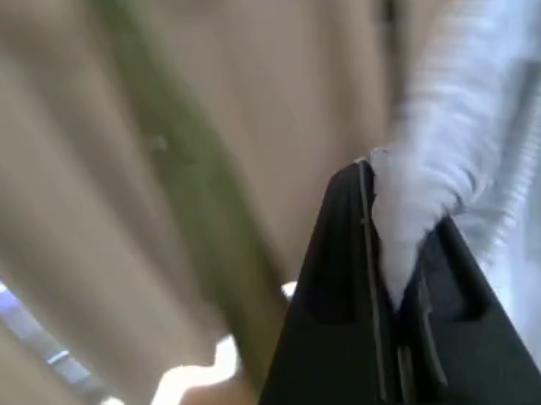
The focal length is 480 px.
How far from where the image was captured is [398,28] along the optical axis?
85.8 cm

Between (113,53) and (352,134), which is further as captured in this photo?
(352,134)

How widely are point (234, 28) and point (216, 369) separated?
0.721 metres

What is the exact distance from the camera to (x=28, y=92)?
62.2 centimetres

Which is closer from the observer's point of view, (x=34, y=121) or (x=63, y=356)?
(x=34, y=121)

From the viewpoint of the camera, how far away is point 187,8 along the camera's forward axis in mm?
664

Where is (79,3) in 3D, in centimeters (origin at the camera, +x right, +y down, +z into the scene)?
(-22.5, -23.8, 59.6)

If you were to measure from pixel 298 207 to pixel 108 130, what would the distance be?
40.5cm

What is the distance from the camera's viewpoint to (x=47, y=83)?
62.6 centimetres

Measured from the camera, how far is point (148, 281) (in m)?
0.865

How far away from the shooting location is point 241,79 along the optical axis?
0.757 m

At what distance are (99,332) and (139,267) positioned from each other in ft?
0.459

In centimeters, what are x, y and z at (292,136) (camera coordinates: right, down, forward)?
(4.4, -12.1, 86.3)

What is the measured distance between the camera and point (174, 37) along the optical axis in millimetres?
676

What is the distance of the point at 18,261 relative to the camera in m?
0.721

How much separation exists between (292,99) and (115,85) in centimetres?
29.3

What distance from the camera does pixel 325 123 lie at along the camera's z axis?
889 mm

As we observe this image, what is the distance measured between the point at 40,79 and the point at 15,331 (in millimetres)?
387

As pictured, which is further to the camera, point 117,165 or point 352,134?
point 352,134

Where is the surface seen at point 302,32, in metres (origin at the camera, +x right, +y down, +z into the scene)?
(0.055, -0.278, 0.767)
